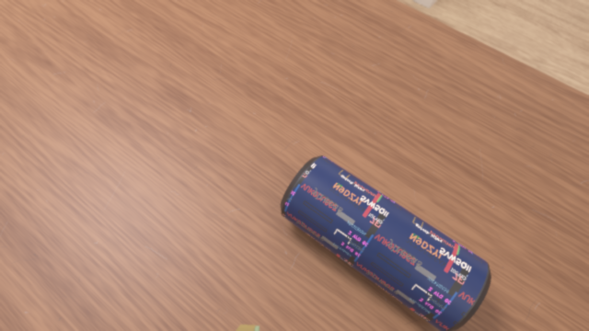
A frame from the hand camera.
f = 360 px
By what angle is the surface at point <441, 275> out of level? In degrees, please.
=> 21°
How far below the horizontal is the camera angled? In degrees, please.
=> 58°
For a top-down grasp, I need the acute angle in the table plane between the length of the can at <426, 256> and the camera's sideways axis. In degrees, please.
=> 36°
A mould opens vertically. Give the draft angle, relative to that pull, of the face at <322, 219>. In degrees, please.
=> 39°
